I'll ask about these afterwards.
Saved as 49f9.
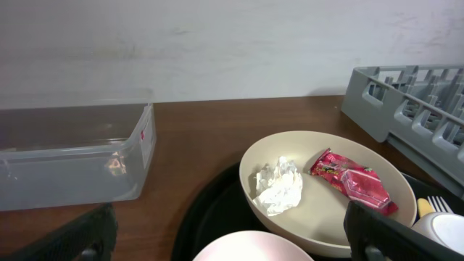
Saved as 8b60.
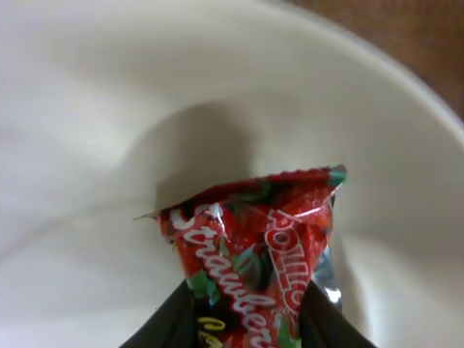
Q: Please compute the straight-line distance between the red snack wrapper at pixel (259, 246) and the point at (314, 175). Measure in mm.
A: 23
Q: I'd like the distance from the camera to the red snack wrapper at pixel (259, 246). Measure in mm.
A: 74
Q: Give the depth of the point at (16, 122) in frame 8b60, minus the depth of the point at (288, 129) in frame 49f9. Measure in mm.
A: -414
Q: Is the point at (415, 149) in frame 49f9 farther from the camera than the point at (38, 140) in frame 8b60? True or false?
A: true
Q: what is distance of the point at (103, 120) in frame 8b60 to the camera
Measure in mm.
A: 88
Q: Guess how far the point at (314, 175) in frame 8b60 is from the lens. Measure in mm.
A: 80
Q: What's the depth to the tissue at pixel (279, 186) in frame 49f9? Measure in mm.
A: 287
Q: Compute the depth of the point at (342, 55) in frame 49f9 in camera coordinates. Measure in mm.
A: 602
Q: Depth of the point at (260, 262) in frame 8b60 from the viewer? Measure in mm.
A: 75
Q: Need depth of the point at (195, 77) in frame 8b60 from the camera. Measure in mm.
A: 95
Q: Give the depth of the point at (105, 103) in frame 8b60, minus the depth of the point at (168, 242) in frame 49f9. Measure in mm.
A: -181
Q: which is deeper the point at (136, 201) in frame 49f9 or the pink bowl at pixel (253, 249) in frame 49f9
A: point at (136, 201) in frame 49f9
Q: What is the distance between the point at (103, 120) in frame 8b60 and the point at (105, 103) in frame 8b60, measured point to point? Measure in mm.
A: 5
